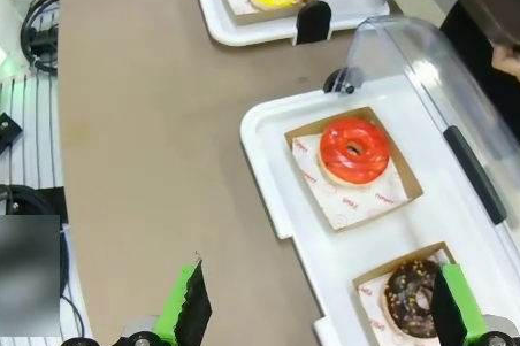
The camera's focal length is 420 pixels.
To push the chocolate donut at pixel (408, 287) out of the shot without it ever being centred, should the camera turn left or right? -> left
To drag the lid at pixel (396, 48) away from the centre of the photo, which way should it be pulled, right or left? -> right
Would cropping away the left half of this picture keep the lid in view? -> yes
